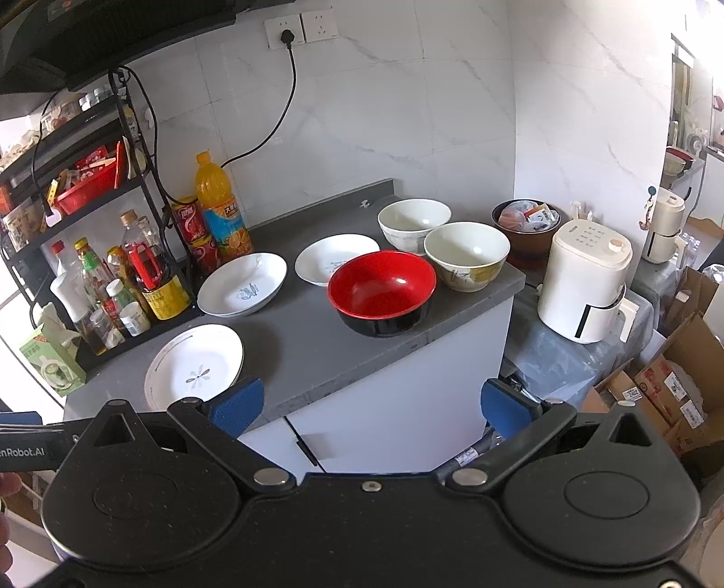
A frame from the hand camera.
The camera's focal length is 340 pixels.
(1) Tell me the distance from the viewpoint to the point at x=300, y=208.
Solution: 827 millimetres.
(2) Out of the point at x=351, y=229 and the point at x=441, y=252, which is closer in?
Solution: The point at x=441, y=252.
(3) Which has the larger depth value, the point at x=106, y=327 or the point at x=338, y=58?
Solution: The point at x=338, y=58.
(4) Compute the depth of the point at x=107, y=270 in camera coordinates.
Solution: 537 millimetres.
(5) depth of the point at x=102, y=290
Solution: 528 millimetres.
